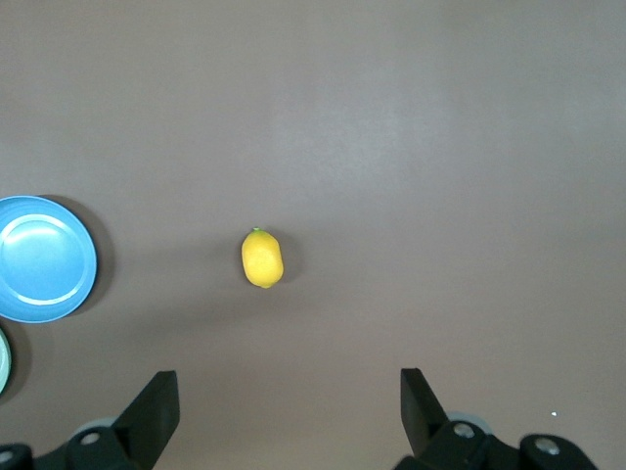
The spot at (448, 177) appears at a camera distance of 24 in.
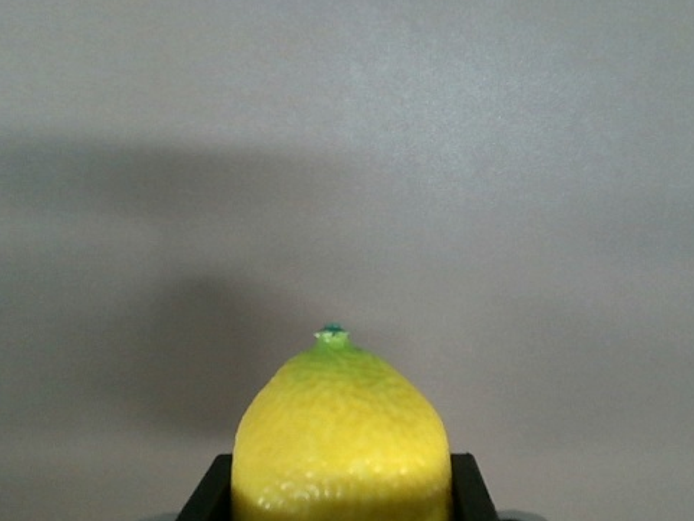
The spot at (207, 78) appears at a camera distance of 10 in.
